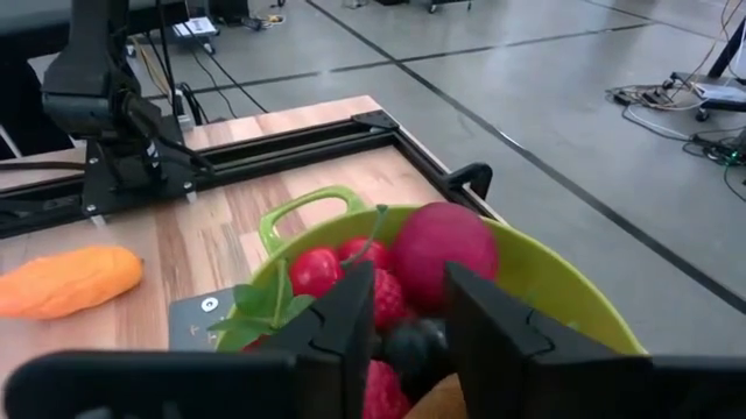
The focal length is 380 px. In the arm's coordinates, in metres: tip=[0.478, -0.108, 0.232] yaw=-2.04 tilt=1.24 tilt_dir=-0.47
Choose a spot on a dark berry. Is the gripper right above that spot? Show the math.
Dark berry: pixel (410, 347)
Going straight down, the gripper lands at: (402, 345)
Offset right in the image ≈ 0.003 m
Offset up in the image ≈ -0.001 m
Image right, in the arm's axes = (cos(yaw), sin(yaw)) = (cos(-2.04), sin(-2.04)) = (-0.452, -0.892)
Image up, in the arm's axes = (-sin(yaw), cos(yaw)) = (0.892, -0.452)
Move = offset right * image right + offset up * image up = 0.003 * (-0.452, -0.892) + (-0.001) * (0.892, -0.452) = (-0.002, -0.002) m
New position = tip + move = (0.478, -0.108) + (-0.002, -0.002) = (0.476, -0.110) m
Length of the move = sqrt((-0.002)^2 + (-0.002)^2) = 0.003 m
Lined up (within 0.02 m)? 0.003 < 0.02, so yes
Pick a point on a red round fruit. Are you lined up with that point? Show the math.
Red round fruit: pixel (441, 251)
Going straight down, the gripper lands at: (402, 345)
Offset right in the image ≈ 0.016 m
Offset up in the image ≈ 0.034 m
Image right, in the arm's axes = (cos(yaw), sin(yaw)) = (cos(-2.04), sin(-2.04)) = (-0.452, -0.892)
Image up, in the arm's axes = (-sin(yaw), cos(yaw)) = (0.892, -0.452)
Move = offset right * image right + offset up * image up = 0.016 * (-0.452, -0.892) + 0.034 * (0.892, -0.452) = (0.023, -0.030) m
New position = tip + move = (0.478, -0.108) + (0.023, -0.030) = (0.501, -0.138) m
Length of the move = sqrt(0.023^2 + (-0.030)^2) = 0.038 m
Lined up (within 0.02 m)? 0.038 >= 0.02, so no
